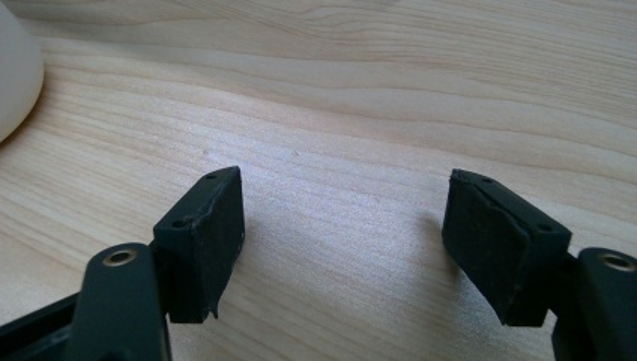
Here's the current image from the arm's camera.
Which one's further back, the spot at x=256, y=17 or the spot at x=84, y=175?
a. the spot at x=84, y=175 b. the spot at x=256, y=17
Answer: b
Can you estimate how far the spot at x=454, y=328 is from the spot at x=352, y=345? No need to be exact.
Answer: 1 in
Which of the spot at x=110, y=154 and the spot at x=454, y=328 is at the front, depth-wise?
a. the spot at x=110, y=154 b. the spot at x=454, y=328
Answer: b
For this image, determine the depth of the spot at x=352, y=345.
a. 2 in b. 4 in
Answer: b
At what distance from the camera does the spot at x=561, y=128 appear?
a. 14 in b. 10 in c. 5 in d. 7 in
Answer: c
what's the real distance the spot at x=256, y=17 to the spot at x=110, y=154
a. 4 in b. 3 in c. 2 in d. 5 in
Answer: a
Check whether the distance from the camera to the spot at x=552, y=263 is below 4 in.
a. Yes b. No
Answer: a
